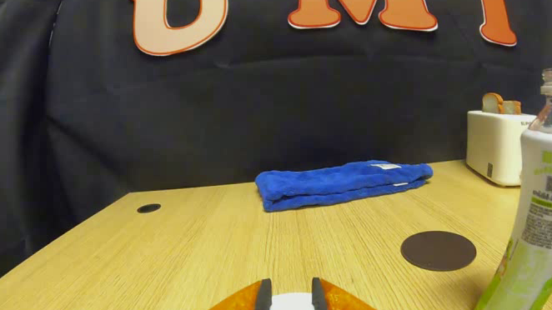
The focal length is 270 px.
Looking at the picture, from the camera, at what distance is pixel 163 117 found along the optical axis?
25.47 inches

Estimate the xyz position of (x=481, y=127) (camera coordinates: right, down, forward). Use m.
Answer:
(0.464, -0.080, 0.472)

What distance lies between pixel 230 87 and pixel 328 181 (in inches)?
13.40

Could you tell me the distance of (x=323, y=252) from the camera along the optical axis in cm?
33.3

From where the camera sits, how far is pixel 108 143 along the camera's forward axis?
2.180 feet

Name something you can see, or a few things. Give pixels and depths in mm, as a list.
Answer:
- wooden table [153,268]: 312 mm

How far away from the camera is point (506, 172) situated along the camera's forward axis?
397 mm

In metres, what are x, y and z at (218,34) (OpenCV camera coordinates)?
(-0.143, -0.338, 0.587)

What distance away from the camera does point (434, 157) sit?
632 millimetres

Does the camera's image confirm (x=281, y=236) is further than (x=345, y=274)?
Yes

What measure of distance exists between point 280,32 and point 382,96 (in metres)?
0.298

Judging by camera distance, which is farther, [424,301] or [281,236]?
[281,236]

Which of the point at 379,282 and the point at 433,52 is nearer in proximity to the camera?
the point at 379,282

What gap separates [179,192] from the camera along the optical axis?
2.202 ft

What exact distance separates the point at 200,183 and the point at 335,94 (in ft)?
1.427

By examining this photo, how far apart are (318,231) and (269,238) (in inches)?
3.08

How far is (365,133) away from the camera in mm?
628

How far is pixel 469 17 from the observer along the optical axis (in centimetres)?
47.0
